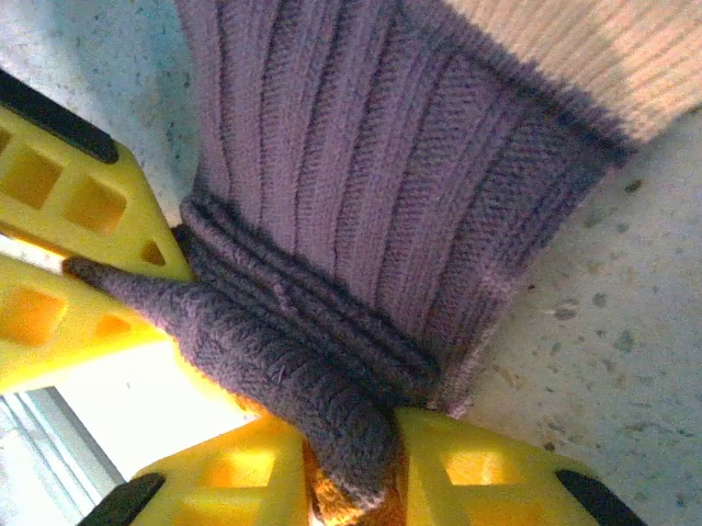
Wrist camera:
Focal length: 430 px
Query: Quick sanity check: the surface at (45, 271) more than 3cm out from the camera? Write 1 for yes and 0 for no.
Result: 1
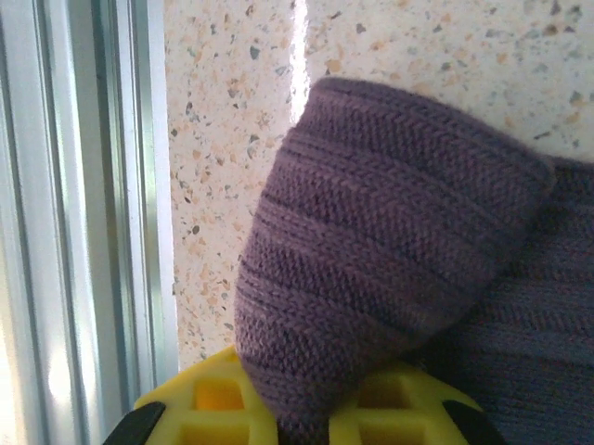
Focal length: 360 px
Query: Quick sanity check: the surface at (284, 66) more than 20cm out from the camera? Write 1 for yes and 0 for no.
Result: 0
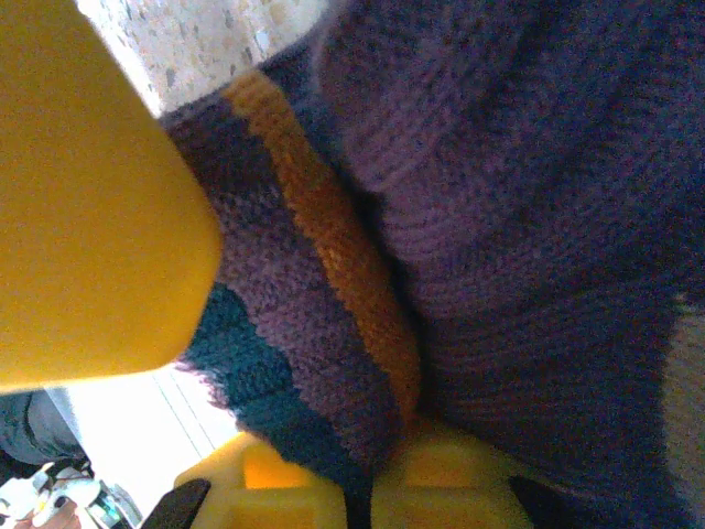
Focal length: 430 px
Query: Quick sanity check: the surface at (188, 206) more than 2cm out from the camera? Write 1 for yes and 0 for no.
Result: 1
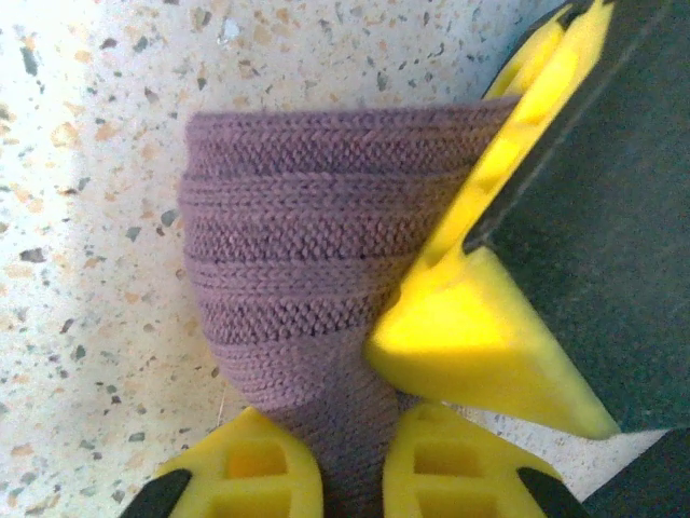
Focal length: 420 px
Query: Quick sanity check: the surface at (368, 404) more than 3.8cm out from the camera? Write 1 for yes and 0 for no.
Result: 1
